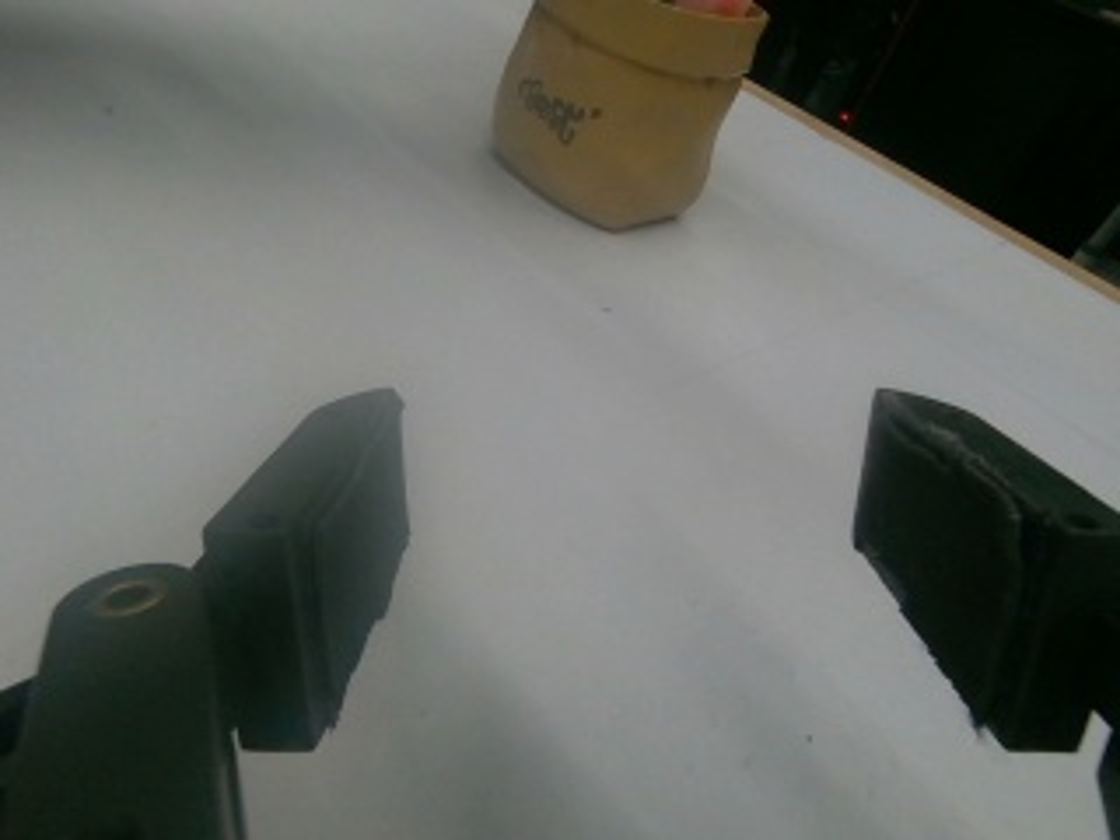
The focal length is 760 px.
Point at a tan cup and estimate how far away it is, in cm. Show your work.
Position in the image: (624, 110)
Edge pixels: (511, 50), (720, 131)
Size in pixels = sqrt((720 - 511)^2 + (131 - 50)^2) = 224 px
Physical size: about 8.0 cm
Depth = focal length * physical size / size in pixels = 760 * 8.0 / 224 = 27.1 cm
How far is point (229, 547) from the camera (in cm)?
6.6
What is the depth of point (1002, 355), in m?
0.290
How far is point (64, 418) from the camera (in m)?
0.151
